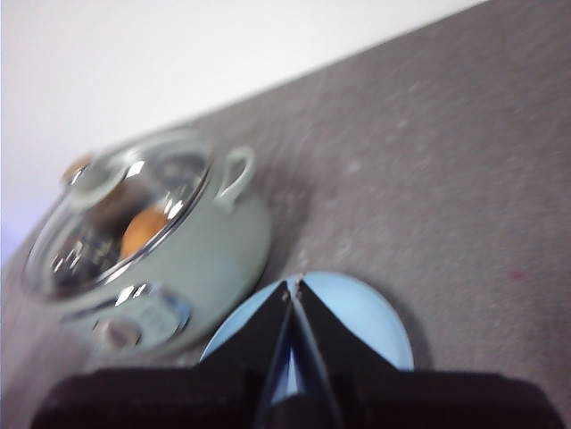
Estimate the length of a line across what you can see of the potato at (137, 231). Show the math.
True span ≈ 6.0 cm
Endpoints: (120, 249), (161, 210)
Span in the image = √((161 − 120)² + (249 − 210)²) = 57 px
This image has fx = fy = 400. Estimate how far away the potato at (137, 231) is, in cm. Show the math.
Depth = focal length × true span ÷ span in the image = 400 × 6.0 ÷ 57 = 42.1 cm
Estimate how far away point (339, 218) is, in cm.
46.0
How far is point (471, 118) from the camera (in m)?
0.464
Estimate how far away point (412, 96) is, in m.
0.554
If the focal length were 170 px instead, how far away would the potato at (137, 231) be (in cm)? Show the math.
Depth = focal length × true span ÷ span in the image = 170 × 6.0 ÷ 57 = 17.9 cm
